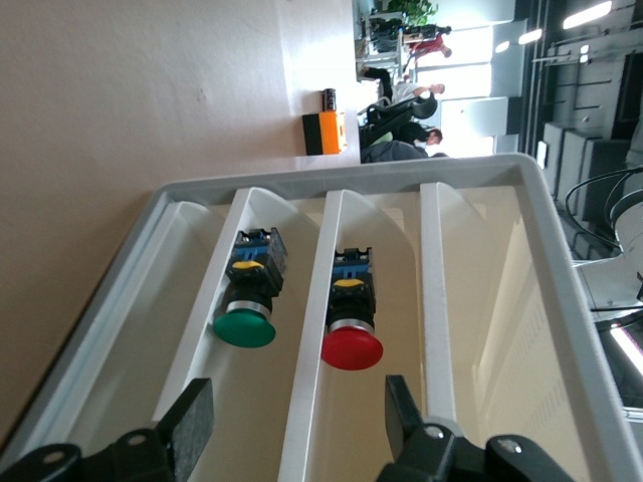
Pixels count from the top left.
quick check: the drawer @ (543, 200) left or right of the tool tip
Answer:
right
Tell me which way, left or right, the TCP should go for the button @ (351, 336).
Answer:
It's right for the button @ (351, 336).
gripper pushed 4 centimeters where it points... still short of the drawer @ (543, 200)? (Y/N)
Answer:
Y
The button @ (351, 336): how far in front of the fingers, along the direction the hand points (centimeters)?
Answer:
6 centimeters in the pointing direction.
